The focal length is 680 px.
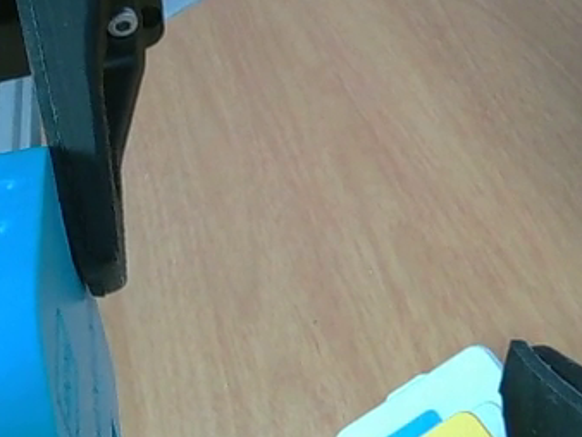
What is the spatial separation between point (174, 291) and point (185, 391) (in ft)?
0.213

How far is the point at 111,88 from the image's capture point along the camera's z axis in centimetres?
13.9

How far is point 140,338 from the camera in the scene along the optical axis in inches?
16.13

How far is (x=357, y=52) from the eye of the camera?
0.466 metres

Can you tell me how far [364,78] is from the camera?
1.476ft

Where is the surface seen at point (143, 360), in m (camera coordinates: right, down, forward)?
(-0.086, 0.082, 0.400)

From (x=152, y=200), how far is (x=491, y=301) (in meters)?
0.240

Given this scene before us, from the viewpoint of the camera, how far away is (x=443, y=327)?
339mm

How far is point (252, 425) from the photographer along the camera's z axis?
35.2cm

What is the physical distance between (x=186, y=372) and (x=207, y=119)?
0.192 m

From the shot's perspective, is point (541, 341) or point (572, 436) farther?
point (541, 341)

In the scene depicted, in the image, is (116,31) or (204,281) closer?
(116,31)

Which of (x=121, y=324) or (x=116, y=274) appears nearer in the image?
(x=116, y=274)

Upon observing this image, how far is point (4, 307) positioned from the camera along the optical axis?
0.199 feet

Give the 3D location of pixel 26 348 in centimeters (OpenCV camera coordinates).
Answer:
(-2.3, 1.1, 5.9)

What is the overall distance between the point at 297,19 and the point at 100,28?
427 millimetres

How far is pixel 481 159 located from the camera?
379 mm

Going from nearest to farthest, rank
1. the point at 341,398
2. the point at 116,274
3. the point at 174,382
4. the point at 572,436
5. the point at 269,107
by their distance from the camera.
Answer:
1. the point at 572,436
2. the point at 116,274
3. the point at 341,398
4. the point at 174,382
5. the point at 269,107

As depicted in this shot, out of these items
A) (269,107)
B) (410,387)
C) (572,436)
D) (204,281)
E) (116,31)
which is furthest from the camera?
(269,107)

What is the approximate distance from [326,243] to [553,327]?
12.7 centimetres

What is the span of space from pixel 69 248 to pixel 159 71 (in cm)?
47.6

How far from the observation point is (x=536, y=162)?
36.5 centimetres

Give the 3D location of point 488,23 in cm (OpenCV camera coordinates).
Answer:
(12.5, -12.5, 43.0)
